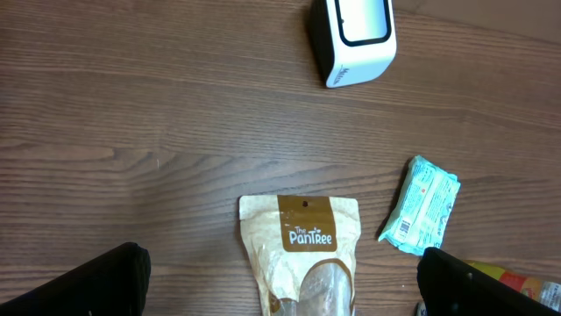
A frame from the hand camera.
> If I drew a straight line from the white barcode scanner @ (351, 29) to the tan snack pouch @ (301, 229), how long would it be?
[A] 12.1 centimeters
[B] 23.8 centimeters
B
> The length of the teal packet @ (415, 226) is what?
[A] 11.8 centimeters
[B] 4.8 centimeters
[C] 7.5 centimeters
A
